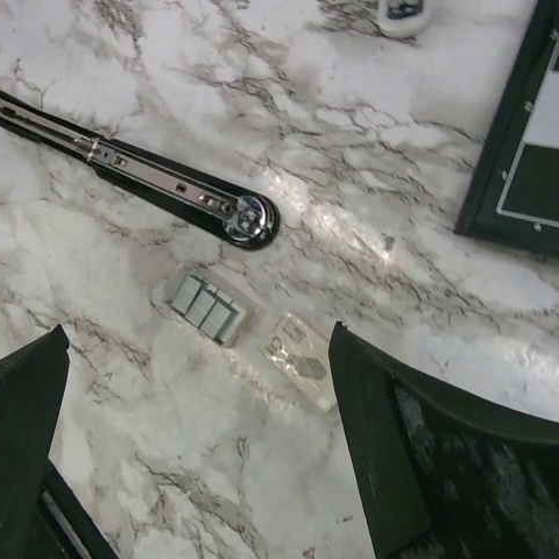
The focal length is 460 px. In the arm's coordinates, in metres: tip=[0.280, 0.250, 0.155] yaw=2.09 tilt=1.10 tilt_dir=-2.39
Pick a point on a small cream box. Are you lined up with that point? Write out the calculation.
Small cream box: at (297, 355)
Going straight down, the gripper lands at: (295, 350)
Gap right in the picture ≈ 0.002 m
Gap up in the picture ≈ -0.003 m
Picture right, in the arm's axes = (cos(yaw), sin(yaw)) = (cos(2.09), sin(2.09)) = (-0.496, 0.868)
Picture up, in the arm's axes = (-sin(yaw), cos(yaw)) = (-0.868, -0.496)
Move = gap right · picture right + gap up · picture up = 0.002 · (-0.496, 0.868) + (-0.003) · (-0.868, -0.496) = (0.002, 0.003) m
New position = tip + move = (0.280, 0.250) + (0.002, 0.003) = (0.282, 0.253) m
Length of the move = √(0.002² + 0.003²) = 0.004 m
Lined up (within 0.02 m)? 0.004 < 0.02, so yes
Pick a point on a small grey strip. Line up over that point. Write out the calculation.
Small grey strip: at (209, 309)
Going straight down, the gripper lands at: (295, 350)
Gap right in the picture ≈ -0.056 m
Gap up in the picture ≈ 0.027 m
Picture right, in the arm's axes = (cos(yaw), sin(yaw)) = (cos(2.09), sin(2.09)) = (-0.496, 0.868)
Picture up, in the arm's axes = (-sin(yaw), cos(yaw)) = (-0.868, -0.496)
Move = gap right · picture right + gap up · picture up = -0.056 · (-0.496, 0.868) + 0.027 · (-0.868, -0.496) = (0.004, -0.062) m
New position = tip + move = (0.280, 0.250) + (0.004, -0.062) = (0.284, 0.188) m
Length of the move = √(0.004² + (-0.062)²) = 0.062 m
Already lined up (within 0.02 m)? 0.062 ≥ 0.02, so no
